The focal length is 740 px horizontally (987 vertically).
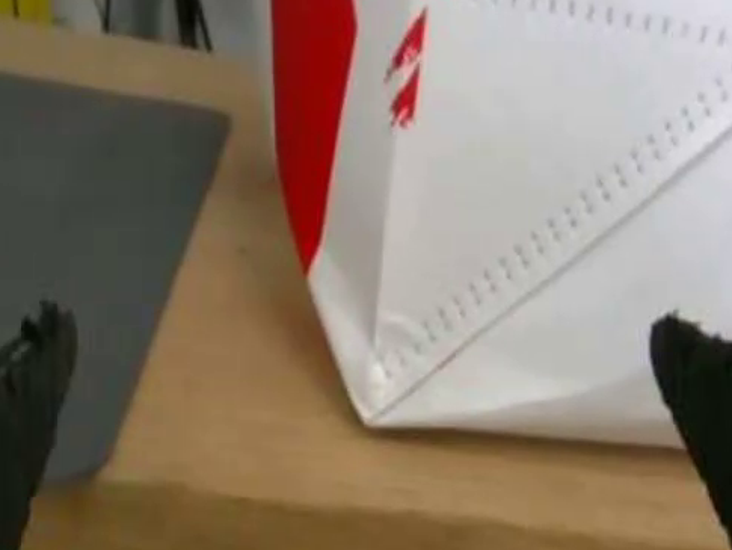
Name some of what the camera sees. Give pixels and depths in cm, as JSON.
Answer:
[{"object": "bag", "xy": [645, 100], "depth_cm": 19.7}]

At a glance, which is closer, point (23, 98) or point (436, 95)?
point (436, 95)

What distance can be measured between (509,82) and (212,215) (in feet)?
0.614

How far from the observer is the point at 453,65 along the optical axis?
195mm

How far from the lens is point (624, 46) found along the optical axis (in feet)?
0.639

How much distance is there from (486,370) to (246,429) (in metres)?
0.067

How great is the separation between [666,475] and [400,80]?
0.115m

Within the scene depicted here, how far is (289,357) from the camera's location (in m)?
0.237

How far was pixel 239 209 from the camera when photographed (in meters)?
0.360

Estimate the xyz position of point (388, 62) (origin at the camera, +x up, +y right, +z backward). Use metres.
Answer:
(0.042, 0.006, -0.199)

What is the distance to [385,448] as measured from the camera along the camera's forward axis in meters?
0.202

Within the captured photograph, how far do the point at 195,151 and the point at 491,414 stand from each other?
10.90 inches

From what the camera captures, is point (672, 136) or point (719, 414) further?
point (672, 136)

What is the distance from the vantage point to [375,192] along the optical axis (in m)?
0.204

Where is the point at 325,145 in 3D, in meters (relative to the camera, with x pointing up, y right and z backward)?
(0.029, -0.012, -0.221)

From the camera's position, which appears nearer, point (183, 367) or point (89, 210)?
point (183, 367)

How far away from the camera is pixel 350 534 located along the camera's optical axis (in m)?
0.177

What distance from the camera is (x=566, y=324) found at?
8.05 inches
